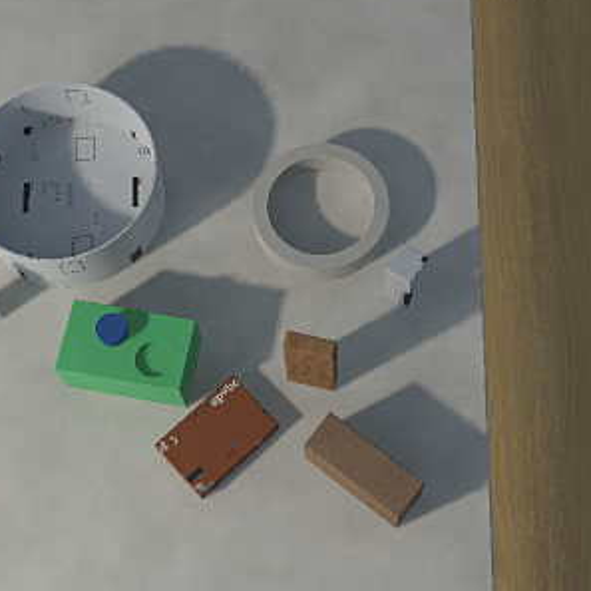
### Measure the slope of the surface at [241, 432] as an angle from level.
About 0°

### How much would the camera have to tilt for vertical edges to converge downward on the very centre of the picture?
About 20°

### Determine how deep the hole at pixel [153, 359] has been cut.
About 0.5 cm

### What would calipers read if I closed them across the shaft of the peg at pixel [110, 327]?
About 2.0 cm

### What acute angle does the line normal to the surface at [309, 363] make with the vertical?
About 90°

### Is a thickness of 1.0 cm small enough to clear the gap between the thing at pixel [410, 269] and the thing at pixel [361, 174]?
Yep

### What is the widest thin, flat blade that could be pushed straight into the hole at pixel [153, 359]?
About 2.5 cm

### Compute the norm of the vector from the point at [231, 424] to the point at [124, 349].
About 8.7 cm

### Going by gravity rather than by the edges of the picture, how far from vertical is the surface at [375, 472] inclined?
About 90°

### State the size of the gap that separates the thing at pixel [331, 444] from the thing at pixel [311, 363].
About 2.3 cm

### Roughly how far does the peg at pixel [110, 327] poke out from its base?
About 1.0 cm

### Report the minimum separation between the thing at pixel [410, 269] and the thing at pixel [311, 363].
About 6.7 cm

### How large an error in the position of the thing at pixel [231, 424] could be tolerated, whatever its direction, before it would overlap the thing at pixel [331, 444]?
About 2.6 cm

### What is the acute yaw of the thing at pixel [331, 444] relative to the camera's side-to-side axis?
About 39°

